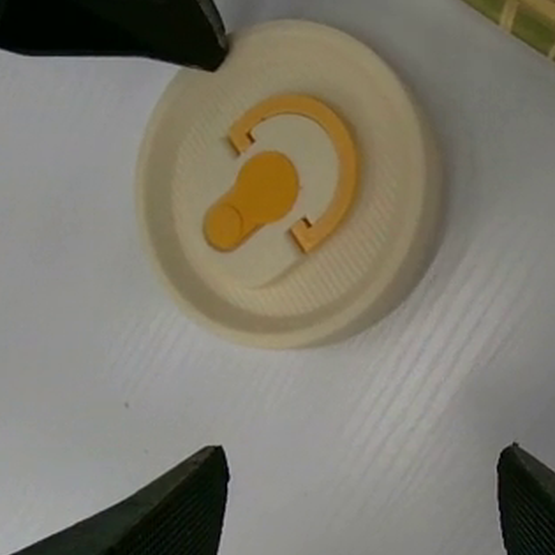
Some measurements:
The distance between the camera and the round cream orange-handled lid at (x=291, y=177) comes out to 24.0 cm.
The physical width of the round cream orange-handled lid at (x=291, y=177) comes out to 11.1 cm.
